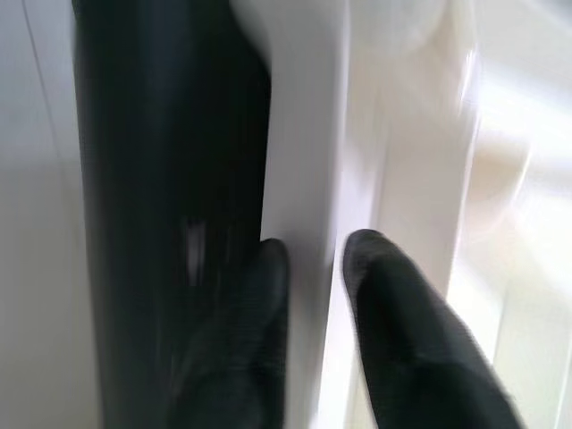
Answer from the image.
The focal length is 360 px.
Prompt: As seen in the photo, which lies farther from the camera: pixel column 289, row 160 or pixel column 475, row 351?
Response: pixel column 289, row 160

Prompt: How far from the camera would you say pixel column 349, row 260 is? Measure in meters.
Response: 0.085

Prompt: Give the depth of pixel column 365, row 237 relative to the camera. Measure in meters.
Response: 0.085

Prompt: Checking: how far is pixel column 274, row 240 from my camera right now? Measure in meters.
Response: 0.087

